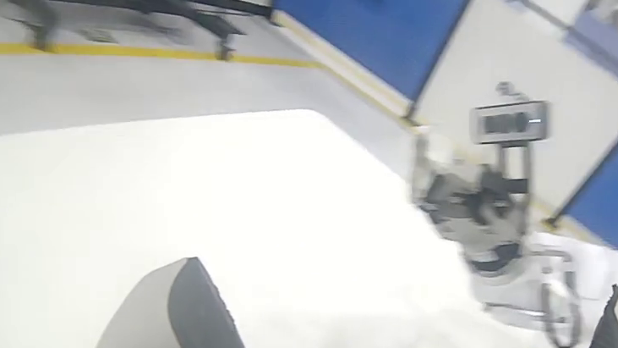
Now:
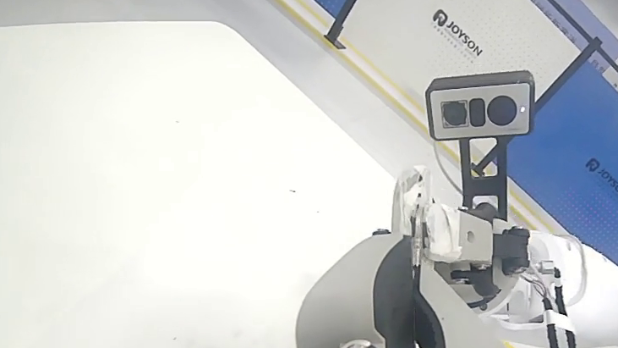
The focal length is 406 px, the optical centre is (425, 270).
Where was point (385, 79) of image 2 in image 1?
[458, 147]
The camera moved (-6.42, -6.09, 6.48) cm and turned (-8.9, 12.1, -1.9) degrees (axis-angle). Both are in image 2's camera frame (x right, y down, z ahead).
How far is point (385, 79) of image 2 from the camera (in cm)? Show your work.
In image 1: (458, 147)
Lens distortion: small
Without the rotation = (458, 147) rotated by (8.9, -12.1, 1.9) degrees = (377, 73)
Disparity in x = 377 - 385 = -8 px, too small to triangulate
Estimated depth: about 298.7 cm
